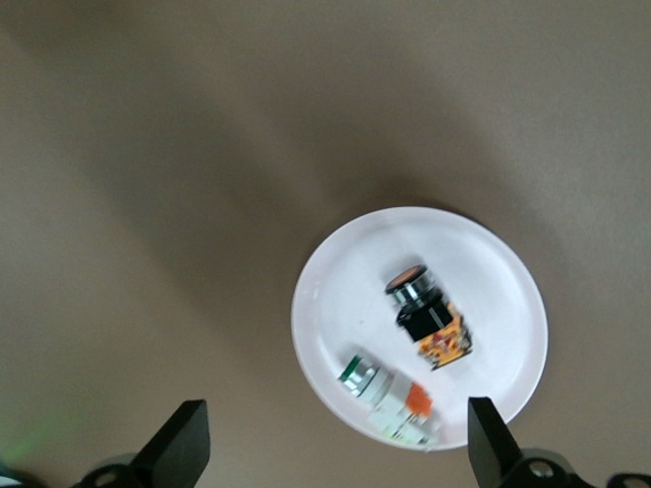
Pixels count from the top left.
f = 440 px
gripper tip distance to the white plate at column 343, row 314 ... 18cm
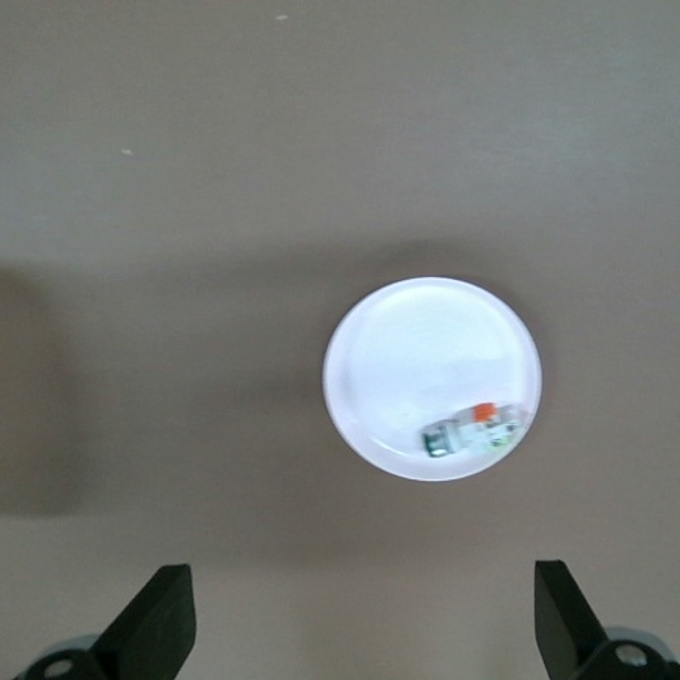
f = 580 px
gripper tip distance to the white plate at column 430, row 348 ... 35cm
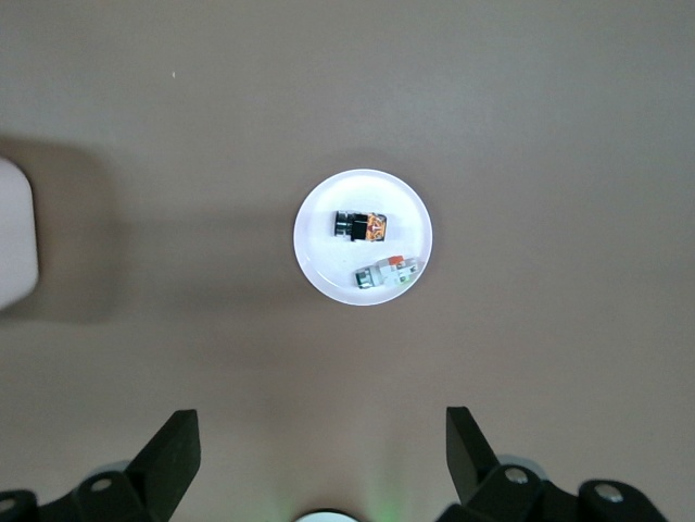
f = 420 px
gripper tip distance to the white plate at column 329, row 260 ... 42cm
